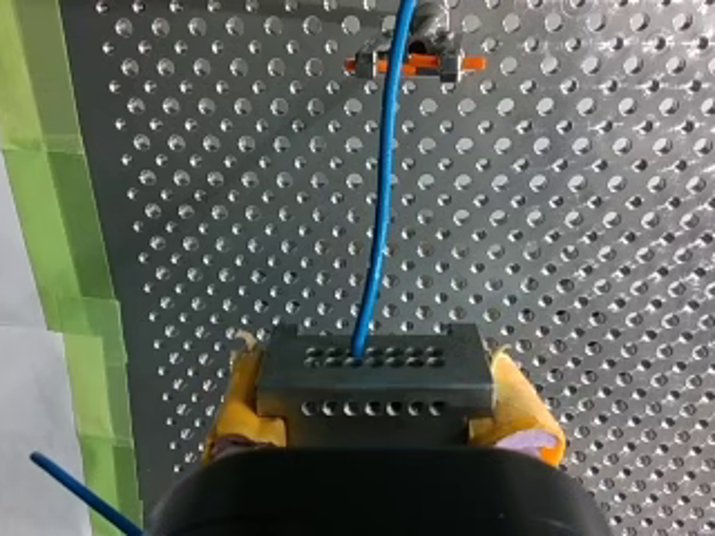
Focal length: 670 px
Operator: Which has the lower depth value, the spot at <684, 85> or the spot at <137, 391>?
Robot: the spot at <684, 85>
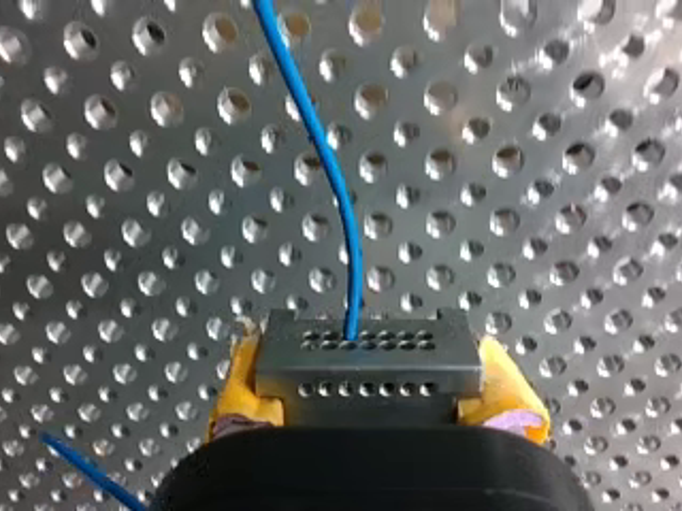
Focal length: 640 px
Operator: Which has the lower depth value, the grey connector seen at <369, 369> or the spot at <318, 454>?
Robot: the spot at <318, 454>
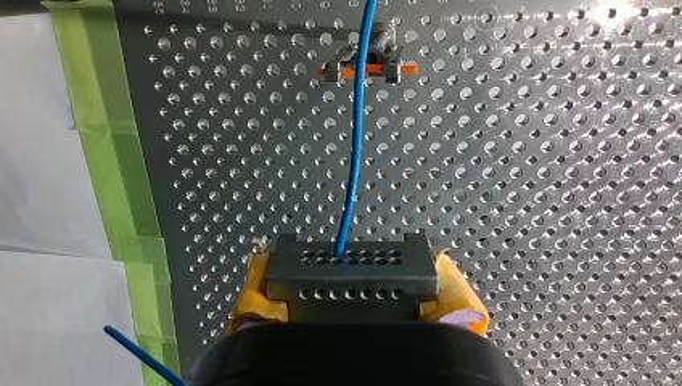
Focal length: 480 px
Operator: Which has the lower depth value, the orange bar seen at <369, 71> or the spot at <478, 164>?
Robot: the orange bar seen at <369, 71>
